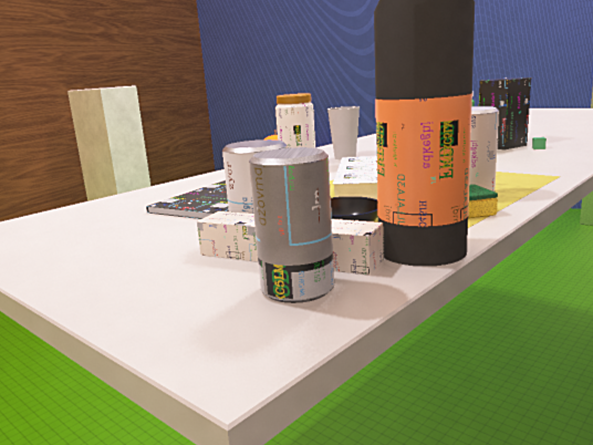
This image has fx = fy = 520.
The distance between the camera and the spot at (54, 214) comes out to 0.801 m.
The camera is separated from the can at (293, 223) by 0.412 m.
Seen from the camera, of the spot at (393, 198) and the spot at (326, 210) the further one is the spot at (393, 198).
The actual distance between the box at (509, 107) and the can at (293, 223) is close to 0.824 m.
The z-distance from the camera to the cup at (344, 131) is 1.084 m.
The vector from the spot at (531, 114) to the cup at (344, 131) has a length of 0.921 m.
Seen from the camera, the box at (509, 107) lies at a depth of 1.071 m.
Depth-wise, of the spot at (475, 209) and the spot at (343, 173), the nearer is the spot at (475, 209).
